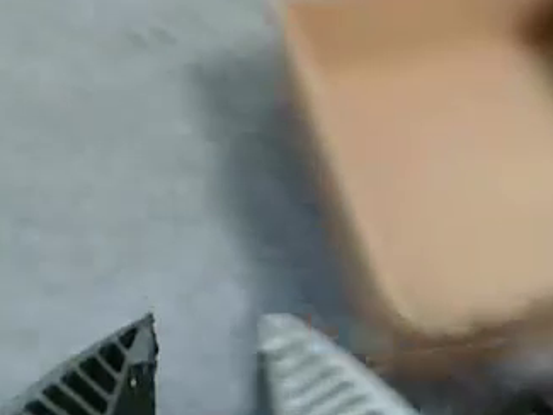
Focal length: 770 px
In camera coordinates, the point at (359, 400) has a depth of 104 mm.
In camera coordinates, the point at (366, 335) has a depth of 285 mm.
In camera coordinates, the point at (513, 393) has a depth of 273 mm.
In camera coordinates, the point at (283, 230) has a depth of 310 mm.
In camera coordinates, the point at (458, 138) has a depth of 330 mm.
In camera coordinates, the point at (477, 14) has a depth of 362 mm.
